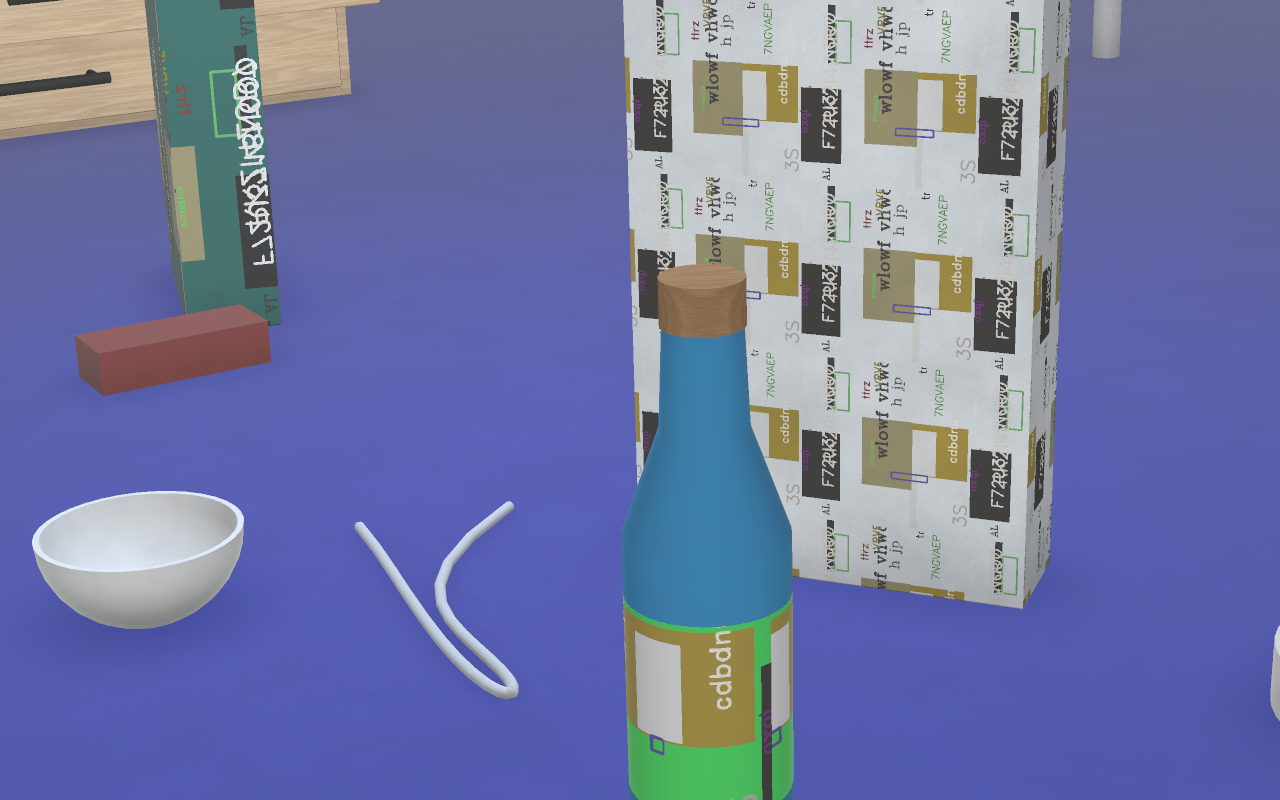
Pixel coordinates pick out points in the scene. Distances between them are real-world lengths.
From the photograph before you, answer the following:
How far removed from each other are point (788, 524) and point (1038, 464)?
290 millimetres

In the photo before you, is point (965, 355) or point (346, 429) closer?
point (965, 355)

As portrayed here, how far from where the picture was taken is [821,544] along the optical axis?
1.054 m

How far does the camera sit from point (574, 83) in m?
2.233

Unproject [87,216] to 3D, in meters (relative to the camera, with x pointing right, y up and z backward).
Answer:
(-0.446, 0.148, -1.771)

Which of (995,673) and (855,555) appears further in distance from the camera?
(855,555)

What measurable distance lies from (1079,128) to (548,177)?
49.2cm

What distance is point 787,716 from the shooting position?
780 mm

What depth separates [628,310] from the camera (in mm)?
1488

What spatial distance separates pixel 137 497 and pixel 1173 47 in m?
1.551

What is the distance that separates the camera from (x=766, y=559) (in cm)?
74.9

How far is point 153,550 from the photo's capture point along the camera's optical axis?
1.080 m

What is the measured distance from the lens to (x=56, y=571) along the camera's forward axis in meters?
1.002

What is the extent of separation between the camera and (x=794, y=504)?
105.3cm

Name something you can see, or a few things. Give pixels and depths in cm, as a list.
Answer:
- bowl (140,544): 108.0 cm
- block (172,349): 136.5 cm

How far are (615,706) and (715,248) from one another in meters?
0.223

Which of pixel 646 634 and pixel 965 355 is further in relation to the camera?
pixel 965 355

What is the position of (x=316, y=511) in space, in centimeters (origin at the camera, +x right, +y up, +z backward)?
(-17.2, -5.9, -116.3)
